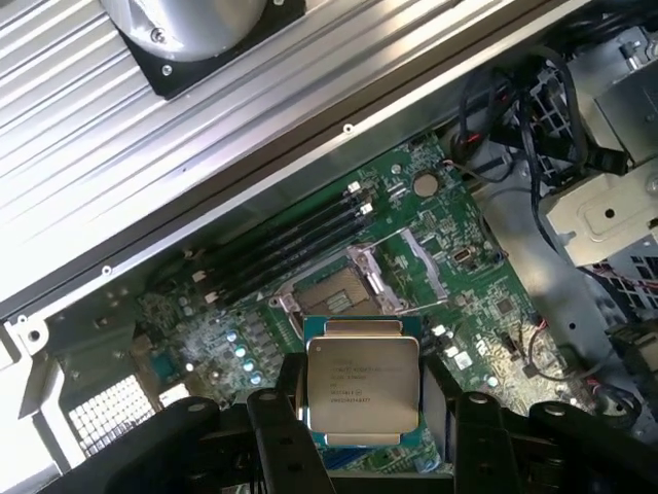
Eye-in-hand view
Am I right that the surface at 125,185 is closer to the camera than the cpu seen at 362,384, or not? no
How much more distant than the surface at 181,452 is the surface at 95,216, in centimetres? 29.2 cm
Could you estimate how far the surface at 605,352 is from the camera, in centimetres? 35.0 cm
What's the distance from my viewpoint to the surface at 92,33, in centimetres? 37.4 cm
Estimate the camera's range to the surface at 24,260. Give it in centimetres. 38.6 cm
From the camera, how far is the surface at 16,245, in centimetres? 38.5 cm
Between the cpu seen at 362,384 and the surface at 16,245, what's the distance, in centimetres? 40.3 cm
